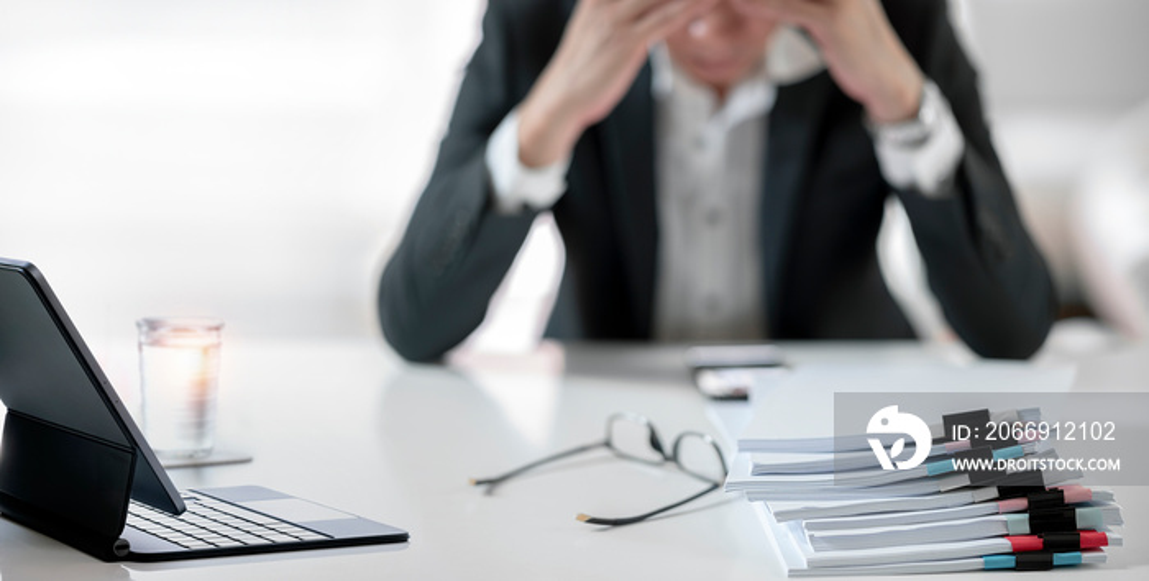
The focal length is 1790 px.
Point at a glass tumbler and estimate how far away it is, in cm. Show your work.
Pixel: (179, 384)
Endpoints: (178, 319), (181, 457)
Span in pixels = √((181 - 178)² + (457 - 319)²) = 138 px
True span ≈ 9.6 cm
Distance from the camera = focal length × true span / span in pixels = 1790 × 9.6 / 138 = 124.5 cm
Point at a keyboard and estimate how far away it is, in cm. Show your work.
Pixel: (217, 526)
Endpoints: (128, 517), (330, 537)
Span in pixels = √((330 - 128)² + (537 - 517)²) = 203 px
True span ≈ 12.0 cm
Distance from the camera = focal length × true span / span in pixels = 1790 × 12.0 / 203 = 105.8 cm
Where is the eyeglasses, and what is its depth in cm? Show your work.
Pixel: (645, 452)
Endpoints: (471, 481), (724, 458)
Span in pixels = √((724 - 471)² + (481 - 458)²) = 254 px
True span ≈ 18.3 cm
Distance from the camera = focal length × true span / span in pixels = 1790 × 18.3 / 254 = 129.0 cm
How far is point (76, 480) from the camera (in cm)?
104.4
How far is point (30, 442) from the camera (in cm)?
108.1
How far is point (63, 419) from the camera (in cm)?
105.1
